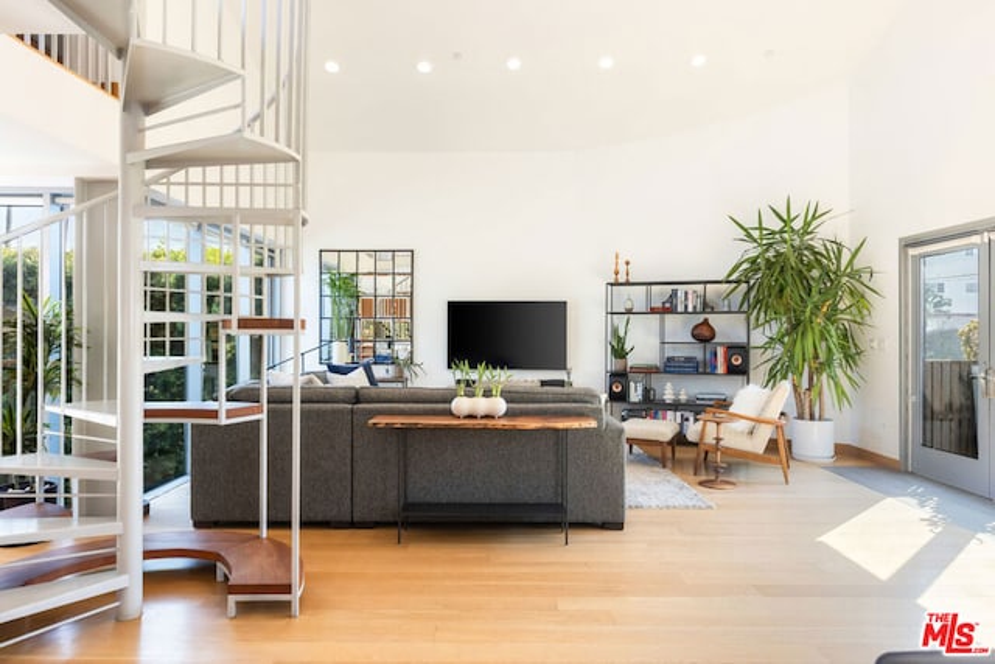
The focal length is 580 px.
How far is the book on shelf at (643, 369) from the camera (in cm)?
636.5
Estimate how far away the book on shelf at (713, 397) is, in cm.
628.7
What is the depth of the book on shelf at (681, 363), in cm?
630.5
